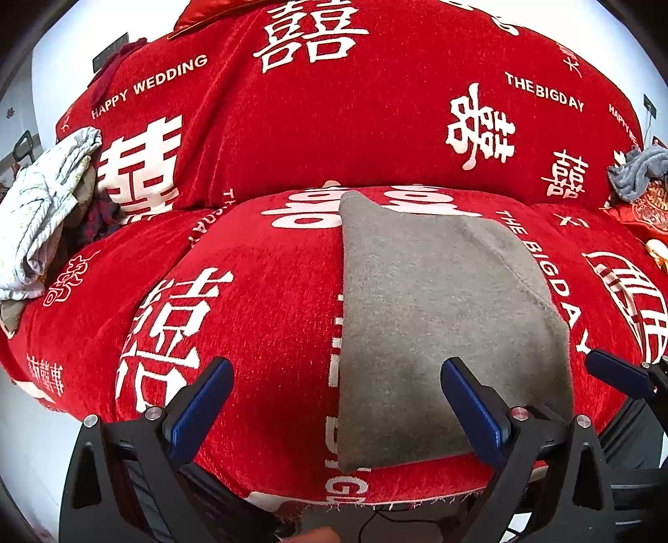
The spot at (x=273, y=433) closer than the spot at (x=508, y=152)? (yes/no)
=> yes
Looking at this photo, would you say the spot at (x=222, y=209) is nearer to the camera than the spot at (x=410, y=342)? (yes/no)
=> no
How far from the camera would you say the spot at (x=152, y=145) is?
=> 18.4 inches
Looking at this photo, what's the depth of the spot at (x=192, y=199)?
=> 21.2 inches
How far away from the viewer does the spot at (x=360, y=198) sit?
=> 12.1 inches
